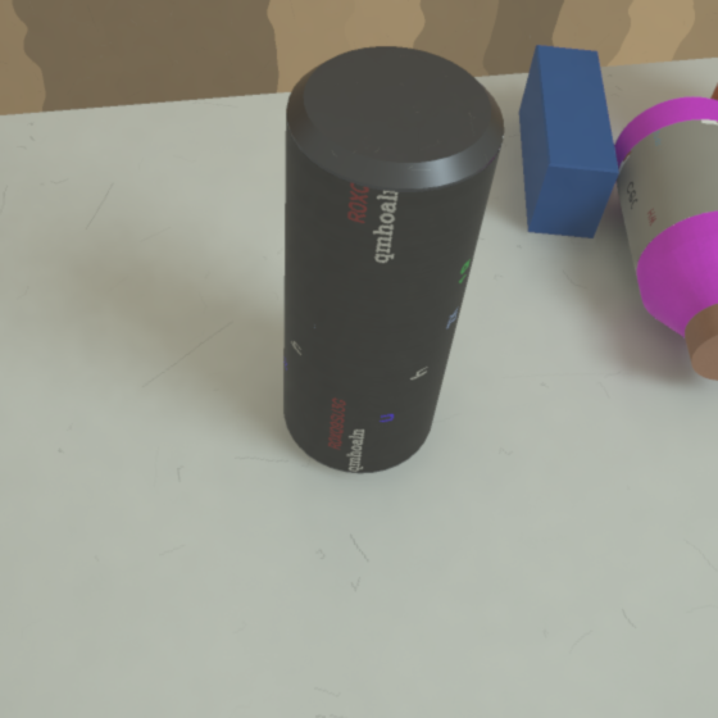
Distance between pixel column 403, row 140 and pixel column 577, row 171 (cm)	17.0 centimetres
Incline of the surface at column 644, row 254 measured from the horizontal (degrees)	84 degrees
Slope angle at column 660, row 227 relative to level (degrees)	59 degrees
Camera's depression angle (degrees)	52 degrees
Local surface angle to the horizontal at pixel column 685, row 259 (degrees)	56 degrees
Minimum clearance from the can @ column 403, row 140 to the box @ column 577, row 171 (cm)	9.5 centimetres
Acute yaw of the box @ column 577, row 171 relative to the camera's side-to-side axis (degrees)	86 degrees
